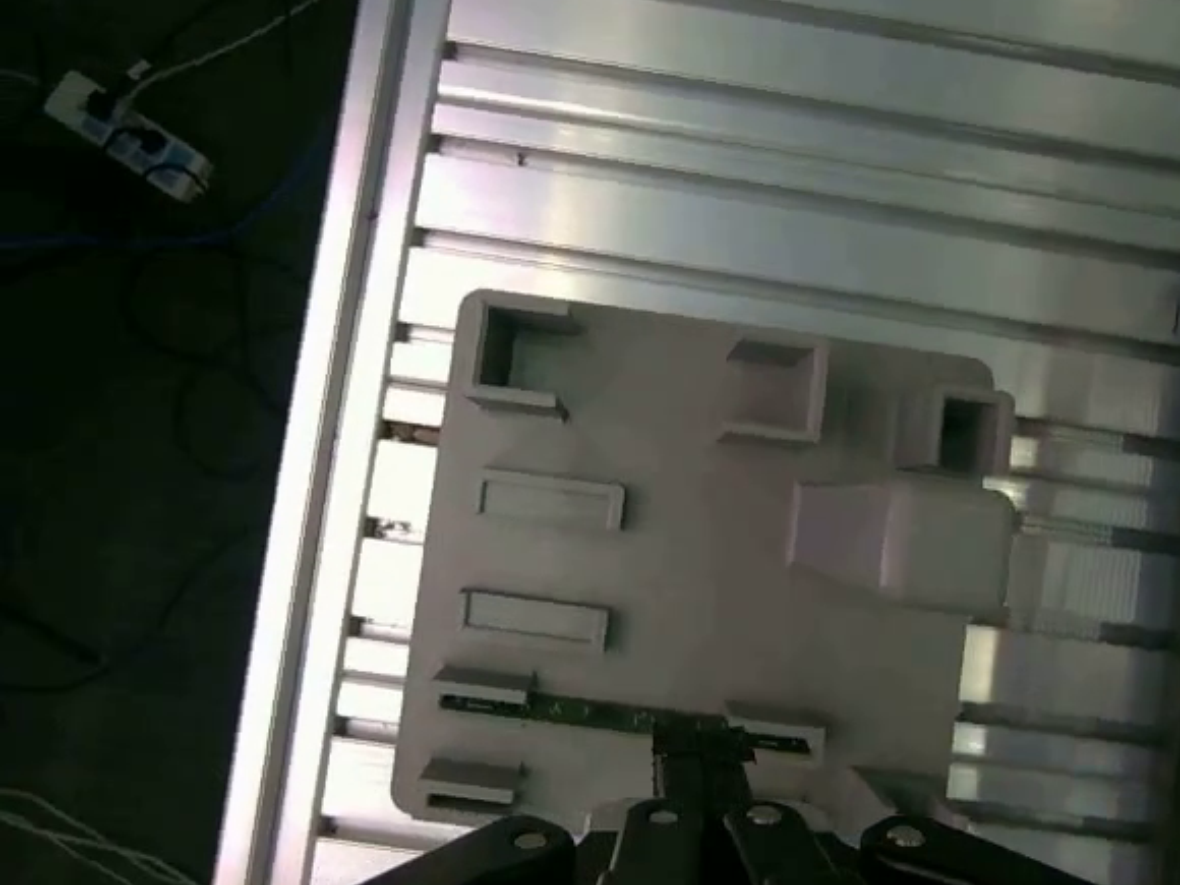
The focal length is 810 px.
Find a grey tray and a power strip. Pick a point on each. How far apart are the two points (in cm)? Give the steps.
Grey tray: at (672, 560), depth ≈ 31.8 cm
Power strip: at (131, 125), depth ≈ 111.0 cm
Difference across the image ≈ 88.3 cm
Depth difference = 111.0 − 31.8 = 79.2 cm
Total distance = √(difference across the image² + depth difference²) = √(88.3² + 79.2²) = 118.6 cm
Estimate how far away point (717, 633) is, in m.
0.32
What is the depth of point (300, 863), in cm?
31.5
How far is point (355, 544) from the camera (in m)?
0.32
